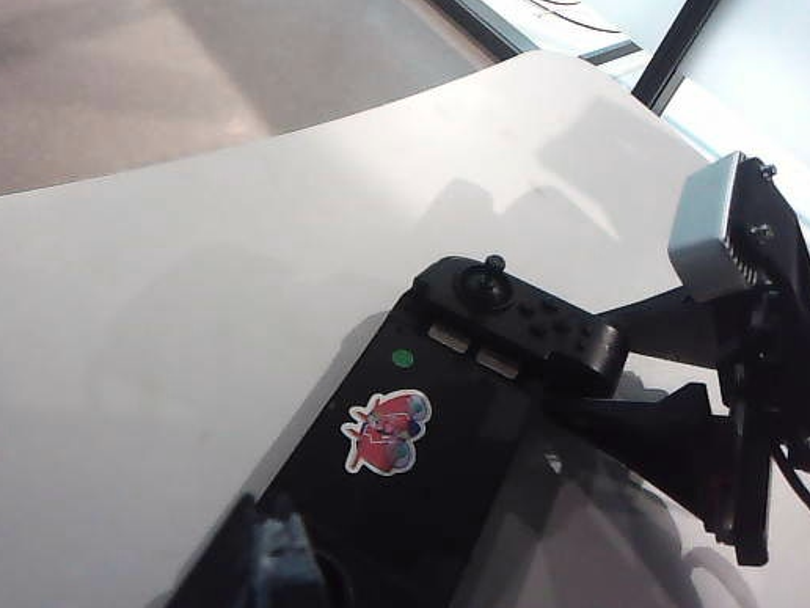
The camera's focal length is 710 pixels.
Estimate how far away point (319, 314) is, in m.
0.374
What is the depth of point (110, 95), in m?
1.513
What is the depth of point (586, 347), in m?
0.338
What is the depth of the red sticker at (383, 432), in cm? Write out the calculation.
True span ≈ 3.6 cm
Endpoints: (342, 432), (424, 432)
Span in the image = 424 - 342 = 82 px
Depth = focal length × true span / span in the image = 710 × 3.6 / 82 = 31.2 cm
